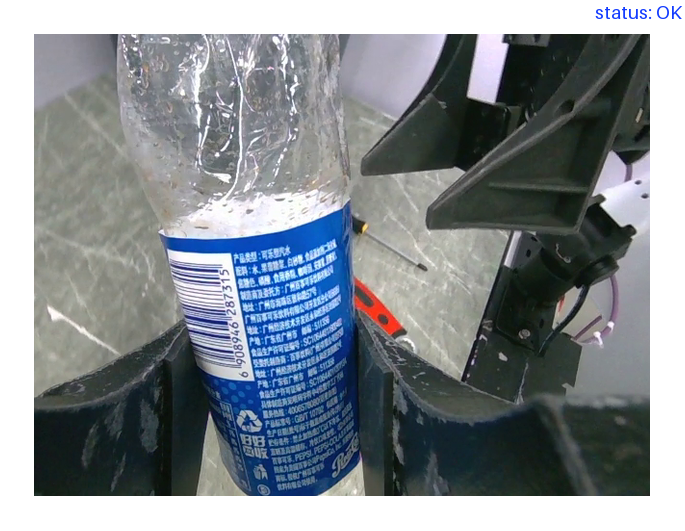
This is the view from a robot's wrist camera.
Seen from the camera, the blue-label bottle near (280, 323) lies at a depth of 10.0 cm.
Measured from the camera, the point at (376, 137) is 72.5 cm away.
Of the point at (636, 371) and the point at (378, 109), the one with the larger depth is the point at (378, 109).
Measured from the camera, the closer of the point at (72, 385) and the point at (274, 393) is the point at (72, 385).
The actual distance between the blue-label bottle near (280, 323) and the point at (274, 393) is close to 1.9 cm.
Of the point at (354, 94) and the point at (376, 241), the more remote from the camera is the point at (354, 94).
